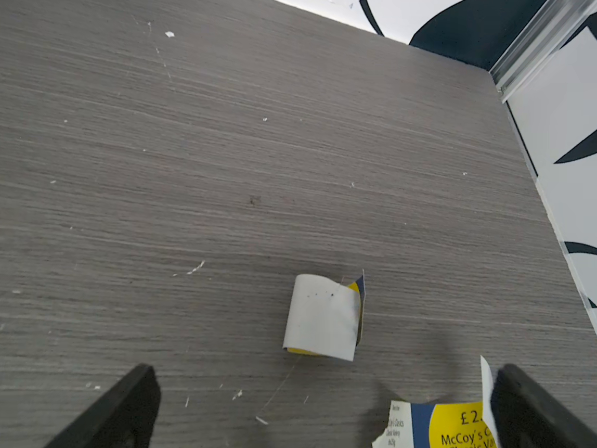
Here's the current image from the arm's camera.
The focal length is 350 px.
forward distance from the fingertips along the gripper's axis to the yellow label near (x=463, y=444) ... 6 cm
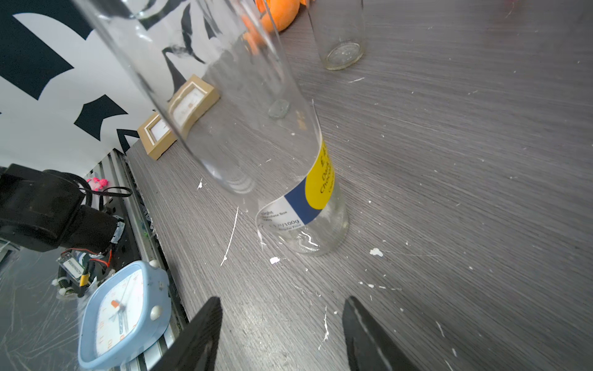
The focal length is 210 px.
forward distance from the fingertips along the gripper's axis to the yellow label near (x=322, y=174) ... 6 cm
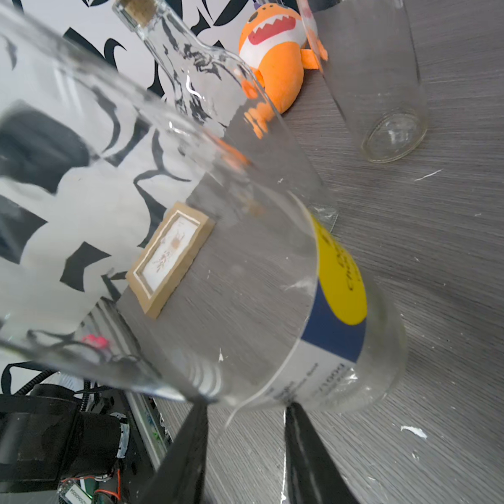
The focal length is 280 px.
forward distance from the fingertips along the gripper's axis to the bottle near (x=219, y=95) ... 16 cm
